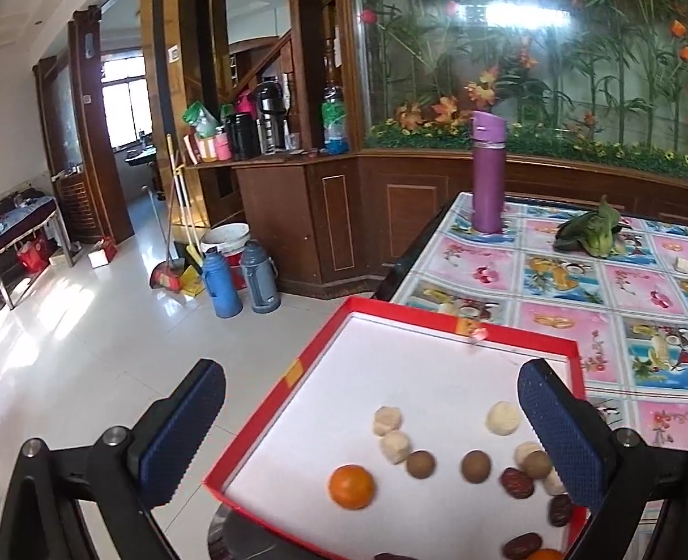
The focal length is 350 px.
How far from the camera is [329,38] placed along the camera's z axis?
1435 millimetres

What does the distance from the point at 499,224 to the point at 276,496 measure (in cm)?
57.5

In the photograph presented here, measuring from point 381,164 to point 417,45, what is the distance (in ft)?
1.856

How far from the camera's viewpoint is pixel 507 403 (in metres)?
0.259

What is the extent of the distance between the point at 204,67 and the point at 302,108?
2.707ft

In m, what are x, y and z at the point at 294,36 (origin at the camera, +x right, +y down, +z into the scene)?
(-0.252, -1.111, 1.311)

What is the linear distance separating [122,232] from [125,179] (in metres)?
1.078

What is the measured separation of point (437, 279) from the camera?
47.6 centimetres

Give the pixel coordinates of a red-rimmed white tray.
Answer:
(434, 313)

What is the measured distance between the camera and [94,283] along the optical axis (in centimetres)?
228.2

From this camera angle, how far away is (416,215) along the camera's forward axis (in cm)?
152.1

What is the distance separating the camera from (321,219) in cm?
161.1

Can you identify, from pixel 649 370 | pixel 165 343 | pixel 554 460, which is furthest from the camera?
pixel 165 343

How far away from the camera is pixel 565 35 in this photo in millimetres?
918

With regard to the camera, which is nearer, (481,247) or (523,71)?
(481,247)

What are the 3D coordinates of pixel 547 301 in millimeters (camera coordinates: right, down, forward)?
(271, 31, 409)

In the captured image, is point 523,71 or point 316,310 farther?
point 316,310

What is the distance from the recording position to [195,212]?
2.006 meters
